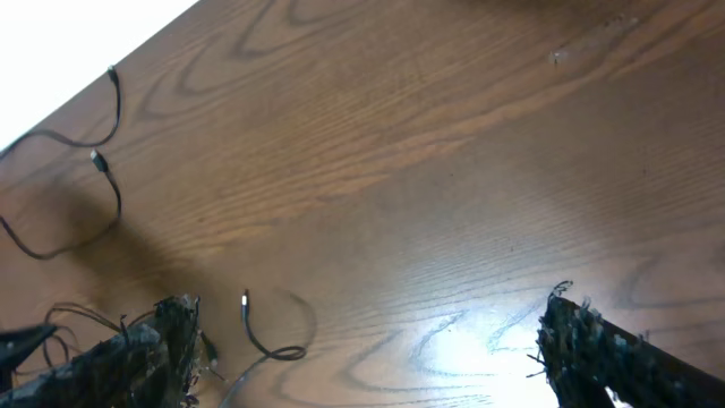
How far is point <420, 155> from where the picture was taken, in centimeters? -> I'd estimate 43.4 cm.
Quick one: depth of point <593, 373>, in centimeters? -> 7.9 cm or so.
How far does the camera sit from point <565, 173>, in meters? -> Somewhere near 0.383 m.
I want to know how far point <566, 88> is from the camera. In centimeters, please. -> Maybe 37.9 cm.
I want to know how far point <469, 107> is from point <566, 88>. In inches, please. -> roughly 3.9 in
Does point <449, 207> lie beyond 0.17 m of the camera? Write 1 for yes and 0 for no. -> 1
